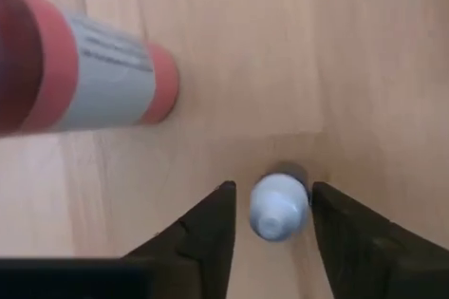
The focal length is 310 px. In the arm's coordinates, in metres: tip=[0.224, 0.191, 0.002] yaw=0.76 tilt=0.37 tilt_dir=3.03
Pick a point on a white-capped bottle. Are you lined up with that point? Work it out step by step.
White-capped bottle: pixel (279, 206)
Going straight down, the gripper lands at: (278, 199)
Gap right in the image ≈ 0.003 m
Gap up in the image ≈ 0.004 m
Image right, in the arm's axes = (cos(yaw), sin(yaw)) = (cos(0.76), sin(0.76)) = (0.725, 0.689)
Image up, in the arm's axes = (-sin(yaw), cos(yaw)) = (-0.689, 0.725)
Move = gap right × image right + gap up × image up = 0.003 × (0.725, 0.689) + 0.004 × (-0.689, 0.725) = (-0.001, 0.005) m
New position = tip + move = (0.224, 0.191) + (-0.001, 0.005) = (0.223, 0.196) m
Distance to move = √((-0.001)² + 0.005²) = 0.005 m
Lined up (within 0.02 m)? 0.005 < 0.02, so yes
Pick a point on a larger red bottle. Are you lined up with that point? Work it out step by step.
Larger red bottle: pixel (61, 67)
Going straight down, the gripper lands at: (278, 199)
Gap right in the image ≈ -0.045 m
Gap up in the image ≈ 0.040 m
Image right, in the arm's axes = (cos(yaw), sin(yaw)) = (cos(0.76), sin(0.76)) = (0.725, 0.689)
Image up, in the arm's axes = (-sin(yaw), cos(yaw)) = (-0.689, 0.725)
Move = gap right × image right + gap up × image up = -0.045 × (0.725, 0.689) + 0.040 × (-0.689, 0.725) = (-0.060, -0.002) m
New position = tip + move = (0.224, 0.191) + (-0.060, -0.002) = (0.164, 0.189) m
Distance to move = √((-0.060)² + (-0.002)²) = 0.060 m
Lined up (within 0.02 m)? 0.060 ≥ 0.02, so no
